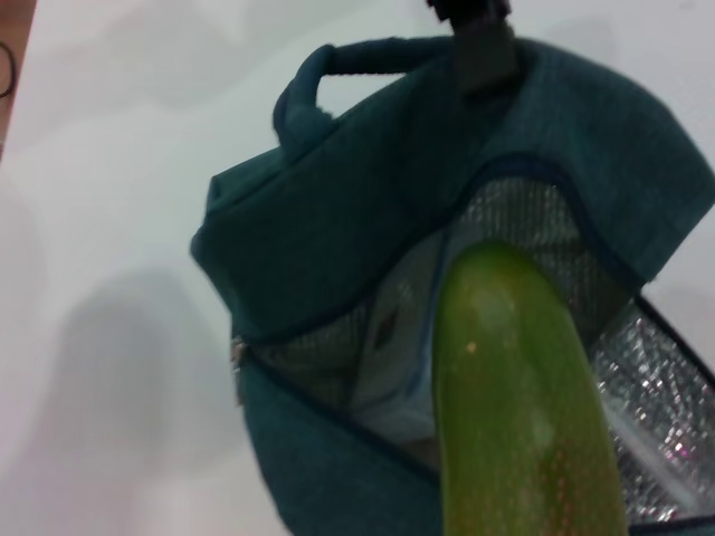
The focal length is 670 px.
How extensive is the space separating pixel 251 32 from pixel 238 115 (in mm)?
93

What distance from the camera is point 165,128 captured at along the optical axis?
1.721 ft

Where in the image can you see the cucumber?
(520,403)

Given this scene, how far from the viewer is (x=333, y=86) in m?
0.559

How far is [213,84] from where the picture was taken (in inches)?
21.64

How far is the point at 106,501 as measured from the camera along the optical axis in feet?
1.262

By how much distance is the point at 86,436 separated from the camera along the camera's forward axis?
0.403m

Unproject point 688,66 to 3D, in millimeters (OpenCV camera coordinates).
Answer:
(257, -162, 544)

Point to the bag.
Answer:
(369, 223)

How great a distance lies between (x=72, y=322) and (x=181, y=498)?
5.41 inches

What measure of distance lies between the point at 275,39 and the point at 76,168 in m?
0.198

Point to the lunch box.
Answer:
(391,370)

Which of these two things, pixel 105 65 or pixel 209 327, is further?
pixel 105 65

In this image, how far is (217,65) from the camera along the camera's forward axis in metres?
0.560

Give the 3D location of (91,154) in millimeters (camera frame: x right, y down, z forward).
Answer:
(-204, -86, 507)

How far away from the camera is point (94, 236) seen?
18.60 inches

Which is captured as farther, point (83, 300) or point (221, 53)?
point (221, 53)

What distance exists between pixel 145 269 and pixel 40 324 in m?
0.072

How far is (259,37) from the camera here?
0.579 meters

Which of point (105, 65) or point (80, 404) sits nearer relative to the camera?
point (80, 404)
